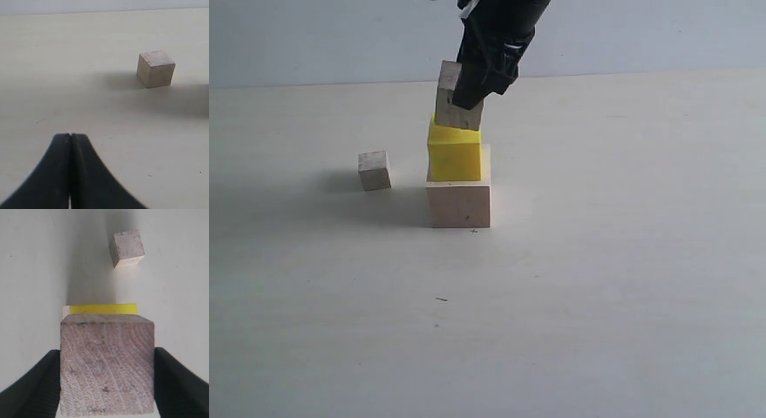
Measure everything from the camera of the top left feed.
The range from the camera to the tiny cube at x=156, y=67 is 416 mm.
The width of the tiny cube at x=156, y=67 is 55 mm.
